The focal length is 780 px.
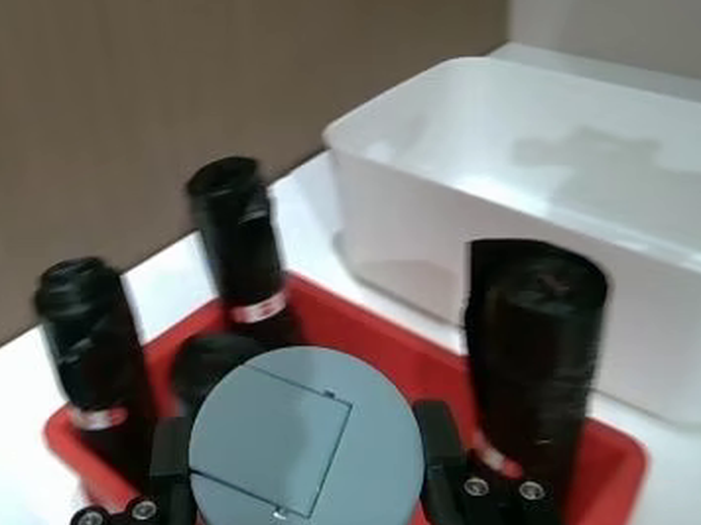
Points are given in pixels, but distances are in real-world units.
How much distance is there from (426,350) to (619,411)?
0.451 feet

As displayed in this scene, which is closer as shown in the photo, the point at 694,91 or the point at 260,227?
the point at 260,227

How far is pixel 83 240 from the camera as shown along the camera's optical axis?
56.4 centimetres

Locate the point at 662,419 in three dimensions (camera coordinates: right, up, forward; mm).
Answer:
(177, -89, 473)

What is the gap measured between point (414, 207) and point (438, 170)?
0.173 m

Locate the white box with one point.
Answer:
(467, 233)

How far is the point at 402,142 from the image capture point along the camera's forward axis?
0.614m

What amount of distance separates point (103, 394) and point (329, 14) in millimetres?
456

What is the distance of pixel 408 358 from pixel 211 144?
0.289 metres

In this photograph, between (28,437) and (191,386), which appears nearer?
(191,386)

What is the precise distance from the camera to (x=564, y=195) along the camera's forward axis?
2.114 feet

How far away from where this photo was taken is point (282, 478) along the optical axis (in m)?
0.169

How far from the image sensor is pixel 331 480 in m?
0.170

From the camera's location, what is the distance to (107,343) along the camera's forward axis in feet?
1.092

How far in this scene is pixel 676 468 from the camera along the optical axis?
0.452 metres

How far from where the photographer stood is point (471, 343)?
0.340m

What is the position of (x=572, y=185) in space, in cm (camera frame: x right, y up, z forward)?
(17.6, 6.2, 63.7)

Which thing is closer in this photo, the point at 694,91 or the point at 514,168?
the point at 514,168
